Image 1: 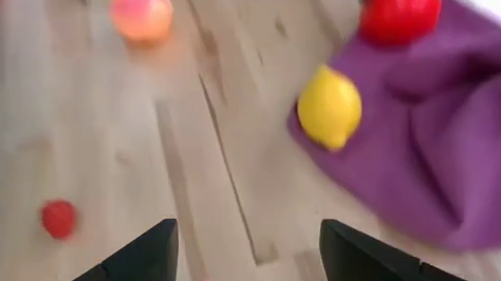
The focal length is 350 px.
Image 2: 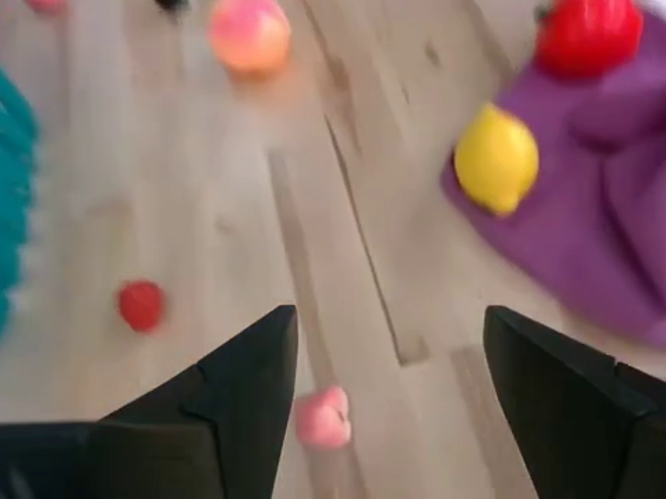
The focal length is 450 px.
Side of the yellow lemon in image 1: right.
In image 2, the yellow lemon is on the right.
